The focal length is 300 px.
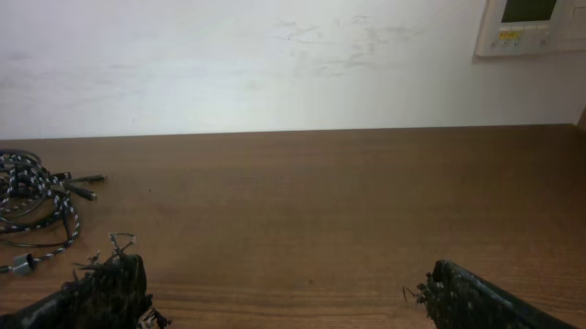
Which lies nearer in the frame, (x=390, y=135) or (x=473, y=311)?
(x=473, y=311)

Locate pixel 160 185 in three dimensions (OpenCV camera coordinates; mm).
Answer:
(-204, 35, 467)

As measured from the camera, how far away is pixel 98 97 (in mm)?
614

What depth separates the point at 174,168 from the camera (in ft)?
1.69

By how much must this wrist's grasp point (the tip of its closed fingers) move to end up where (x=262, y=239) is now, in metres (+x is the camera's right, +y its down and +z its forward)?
(-0.033, 0.056, 0.261)

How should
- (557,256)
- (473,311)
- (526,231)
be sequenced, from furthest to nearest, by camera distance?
(526,231) → (557,256) → (473,311)

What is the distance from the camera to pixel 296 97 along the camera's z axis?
0.60 m

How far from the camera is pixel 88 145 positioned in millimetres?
616

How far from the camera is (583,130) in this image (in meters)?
0.58

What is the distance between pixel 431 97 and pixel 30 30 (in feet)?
2.56

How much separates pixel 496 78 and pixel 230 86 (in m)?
0.52

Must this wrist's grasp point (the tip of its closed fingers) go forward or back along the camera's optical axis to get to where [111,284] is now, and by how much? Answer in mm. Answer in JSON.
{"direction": "back", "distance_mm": 18}

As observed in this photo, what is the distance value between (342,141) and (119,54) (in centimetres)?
46.5

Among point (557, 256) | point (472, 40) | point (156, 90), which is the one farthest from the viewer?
point (156, 90)

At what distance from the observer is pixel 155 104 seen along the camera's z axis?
0.62 meters

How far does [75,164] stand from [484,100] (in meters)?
0.80

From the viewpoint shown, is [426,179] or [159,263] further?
[426,179]

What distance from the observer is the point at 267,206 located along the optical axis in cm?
41.1

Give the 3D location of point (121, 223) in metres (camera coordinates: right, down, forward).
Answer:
(-0.225, 0.080, 0.393)

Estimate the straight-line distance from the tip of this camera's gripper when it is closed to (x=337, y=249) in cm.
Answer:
25.6

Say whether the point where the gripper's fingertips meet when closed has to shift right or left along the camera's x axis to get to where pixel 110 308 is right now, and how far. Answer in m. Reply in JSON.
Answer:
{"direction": "left", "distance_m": 0.047}

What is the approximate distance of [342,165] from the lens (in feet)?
1.63

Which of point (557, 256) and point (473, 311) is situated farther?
point (557, 256)

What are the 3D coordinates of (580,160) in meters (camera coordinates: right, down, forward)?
(0.479, -0.005, 0.487)

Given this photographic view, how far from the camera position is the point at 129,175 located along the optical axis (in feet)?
1.65

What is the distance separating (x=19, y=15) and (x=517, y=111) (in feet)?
3.21
